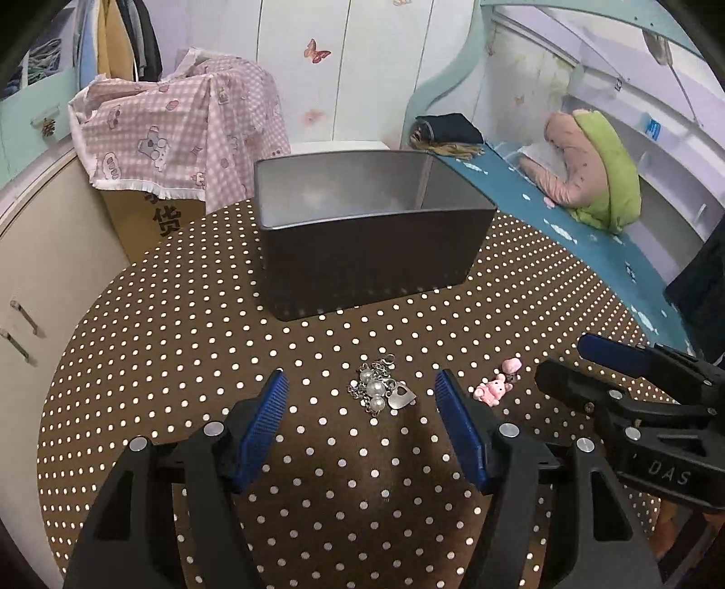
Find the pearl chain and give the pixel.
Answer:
(381,390)

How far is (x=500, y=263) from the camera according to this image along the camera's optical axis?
22.8 centimetres

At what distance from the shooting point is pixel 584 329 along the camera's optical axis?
189mm

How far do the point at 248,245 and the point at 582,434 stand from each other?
0.287 meters

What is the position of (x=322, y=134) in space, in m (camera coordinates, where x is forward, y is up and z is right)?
(1.259, 0.883, -0.213)

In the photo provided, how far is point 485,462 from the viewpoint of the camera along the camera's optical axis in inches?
2.49

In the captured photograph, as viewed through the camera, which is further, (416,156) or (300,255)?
(416,156)

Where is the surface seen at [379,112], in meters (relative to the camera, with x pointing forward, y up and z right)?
(1.220, 1.004, 0.082)

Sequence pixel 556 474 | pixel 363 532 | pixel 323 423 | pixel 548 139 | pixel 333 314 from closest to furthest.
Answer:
pixel 556 474, pixel 363 532, pixel 323 423, pixel 333 314, pixel 548 139

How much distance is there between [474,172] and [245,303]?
4.114ft

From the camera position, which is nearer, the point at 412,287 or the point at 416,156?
the point at 412,287

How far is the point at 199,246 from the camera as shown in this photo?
20.7 cm

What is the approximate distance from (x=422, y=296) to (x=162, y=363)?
0.587ft

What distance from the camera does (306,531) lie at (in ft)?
0.310

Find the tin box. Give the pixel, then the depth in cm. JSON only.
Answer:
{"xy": [363, 234], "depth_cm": 13.8}

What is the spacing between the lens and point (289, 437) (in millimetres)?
124

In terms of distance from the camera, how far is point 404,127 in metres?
1.299

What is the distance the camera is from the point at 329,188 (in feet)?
0.681

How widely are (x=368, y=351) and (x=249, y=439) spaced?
0.322 feet

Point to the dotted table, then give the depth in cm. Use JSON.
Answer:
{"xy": [136, 345], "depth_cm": 14.1}
